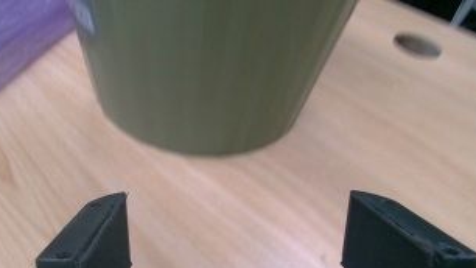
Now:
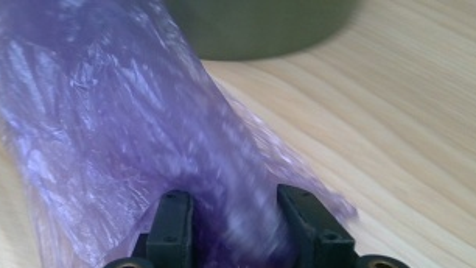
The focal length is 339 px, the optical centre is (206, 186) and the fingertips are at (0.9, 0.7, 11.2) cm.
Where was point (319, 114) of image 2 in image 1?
[272, 201]
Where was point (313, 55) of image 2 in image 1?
[268, 153]
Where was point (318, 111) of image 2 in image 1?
[271, 198]
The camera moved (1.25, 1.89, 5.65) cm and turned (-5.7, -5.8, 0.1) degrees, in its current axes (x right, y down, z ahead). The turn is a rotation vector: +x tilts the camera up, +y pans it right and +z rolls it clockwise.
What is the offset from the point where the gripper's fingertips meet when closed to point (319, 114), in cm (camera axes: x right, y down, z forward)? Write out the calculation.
Same point in image 1: (272, 201)
Lens distortion: small
Corrected for the turn = (272, 201) rotated by (5.7, 5.8, -0.1) degrees = (309, 167)
Disparity in y = 167 - 114 = 53 px
Pixels from centre = 167 - 186 = -19 px
Depth = (focal length · move down - pixels from centre · move ahead) / disparity = (339 · 1.89 - (-19) · 5.65) / 53 = (640.71 - (-107.35)) / 53 = 748.06 / 53 = 14.1 cm
Right of the camera = (x - centre x) · depth / focal length = (319 - 206) · 14.1 / 339 = 4.7 cm
Down from the camera = (y - centre y) · depth / focal length = (114 - 186) · 14.1 / 339 = -3.0 cm
Offset = (right, down, depth) - fingertips = (4.7, -3.0, 14.1) - (0.9, 0.7, 11.2) = (3.8, -3.7, 2.9) cm
Between the fingers? no
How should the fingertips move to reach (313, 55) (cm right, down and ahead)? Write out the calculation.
Same point in image 1: (268, 153)
Lens distortion: small
Corrected for the turn = (268, 153) rotated by (5.7, 5.8, -0.1) degrees = (305, 117)
Disparity in y = 117 - 55 = 62 px
Pixels from centre = 117 - 186 = -69 px
Depth = (focal length · move down - pixels from centre · move ahead) / disparity = (339 · 1.89 - (-69) · 5.65) / 62 = (640.71 - (-389.85)) / 62 = 1030.56 / 62 = 16.6 cm
Right of the camera = (x - centre x) · depth / focal length = (313 - 206) · 16.6 / 339 = 5.2 cm
Down from the camera = (y - centre y) · depth / focal length = (55 - 186) · 16.6 / 339 = -6.4 cm
Offset = (right, down, depth) - fingertips = (5.2, -6.4, 16.6) - (0.9, 0.7, 11.2) = (4.3, -7.1, 5.4) cm
Between the fingers? no
